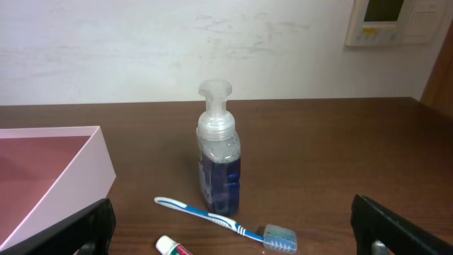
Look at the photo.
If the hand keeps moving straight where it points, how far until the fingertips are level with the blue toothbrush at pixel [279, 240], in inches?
The blue toothbrush at pixel [279, 240] lies ahead of the gripper tips, along the gripper axis, by 4.1 in.
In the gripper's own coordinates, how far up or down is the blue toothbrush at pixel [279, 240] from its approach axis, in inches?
The up/down move of the end effector in its own frame that lines it up with the blue toothbrush at pixel [279, 240] is 5.7 in down.
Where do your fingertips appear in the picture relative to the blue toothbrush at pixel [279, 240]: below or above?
In the picture, the fingertips are above the blue toothbrush at pixel [279, 240].
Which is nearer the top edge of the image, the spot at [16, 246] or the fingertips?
The fingertips are nearer the top of the image than the spot at [16, 246].
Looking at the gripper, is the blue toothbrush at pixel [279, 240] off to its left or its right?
Compared with the jaws, the blue toothbrush at pixel [279, 240] is off to the right.
